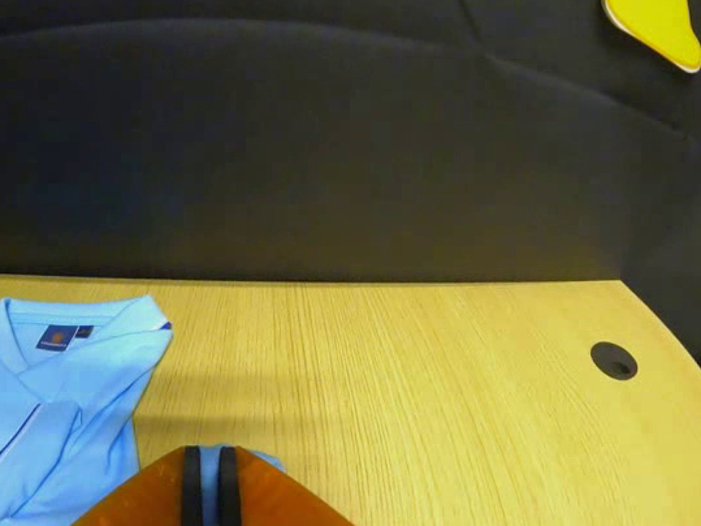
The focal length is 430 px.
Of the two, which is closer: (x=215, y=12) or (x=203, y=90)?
(x=215, y=12)

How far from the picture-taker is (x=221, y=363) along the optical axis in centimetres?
27.2

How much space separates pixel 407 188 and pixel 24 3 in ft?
0.997

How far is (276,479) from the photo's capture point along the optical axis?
0.113m

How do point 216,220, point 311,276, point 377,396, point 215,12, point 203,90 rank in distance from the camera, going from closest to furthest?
point 215,12 < point 203,90 < point 377,396 < point 216,220 < point 311,276

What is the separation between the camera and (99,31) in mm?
180

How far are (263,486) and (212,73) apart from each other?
0.244 meters

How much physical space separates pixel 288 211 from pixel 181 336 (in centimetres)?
13.5

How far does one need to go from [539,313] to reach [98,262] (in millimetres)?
422

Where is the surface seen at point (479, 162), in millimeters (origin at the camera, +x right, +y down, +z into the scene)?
(105, -85, 306)

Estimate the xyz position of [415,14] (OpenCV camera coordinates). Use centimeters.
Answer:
(5.7, -17.1, 21.9)

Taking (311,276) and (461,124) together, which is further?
(311,276)

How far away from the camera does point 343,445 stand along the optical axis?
0.750 ft

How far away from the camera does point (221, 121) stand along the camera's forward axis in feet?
0.808

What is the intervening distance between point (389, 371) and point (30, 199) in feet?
1.038

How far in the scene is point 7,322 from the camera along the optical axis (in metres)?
0.247

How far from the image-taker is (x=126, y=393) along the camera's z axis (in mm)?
227

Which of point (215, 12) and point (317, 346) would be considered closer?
point (215, 12)

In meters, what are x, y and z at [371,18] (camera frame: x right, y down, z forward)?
(0.027, -0.165, 0.217)

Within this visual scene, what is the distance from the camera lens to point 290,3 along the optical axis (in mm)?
200

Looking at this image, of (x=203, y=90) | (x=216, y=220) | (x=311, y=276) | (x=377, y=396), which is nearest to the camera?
(x=203, y=90)

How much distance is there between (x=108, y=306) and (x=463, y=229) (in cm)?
31.1

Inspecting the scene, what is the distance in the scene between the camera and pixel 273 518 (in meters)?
0.089
